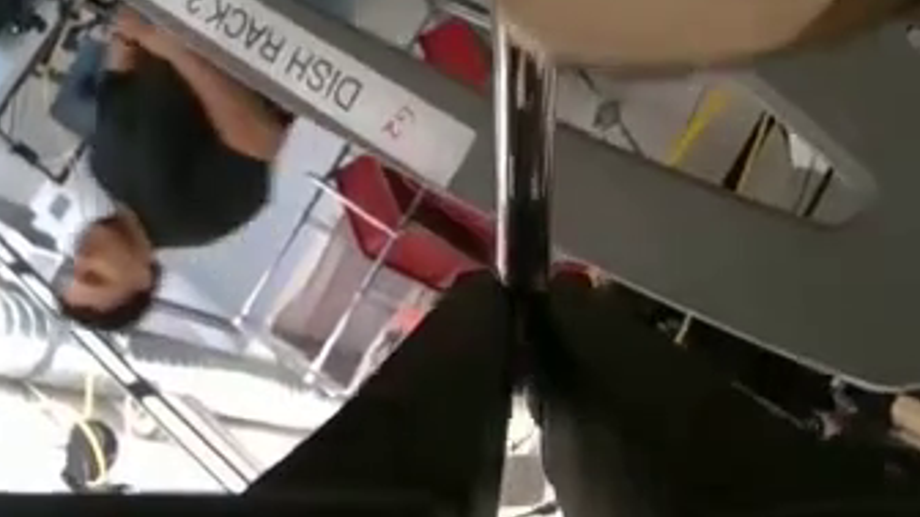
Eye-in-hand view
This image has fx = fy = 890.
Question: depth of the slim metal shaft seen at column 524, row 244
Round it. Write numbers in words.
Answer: Ten centimetres

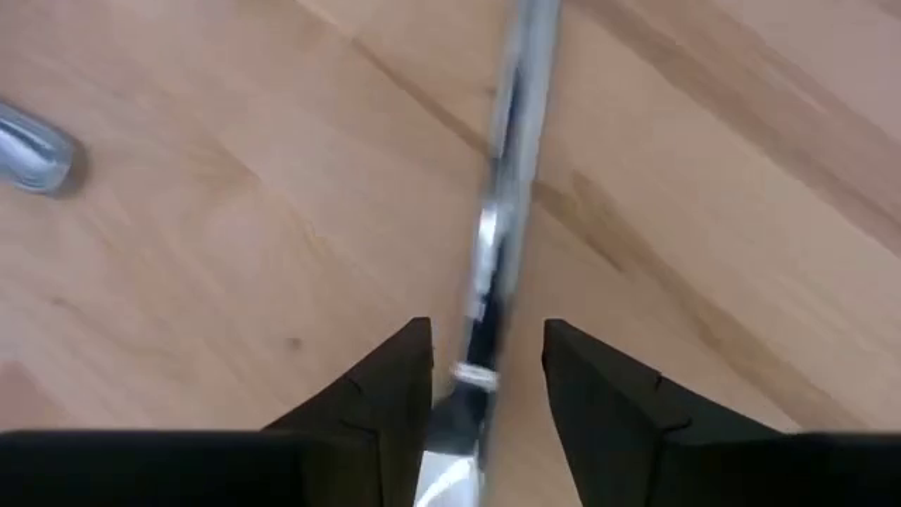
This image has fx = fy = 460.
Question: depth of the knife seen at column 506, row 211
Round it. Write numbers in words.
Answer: Twelve centimetres

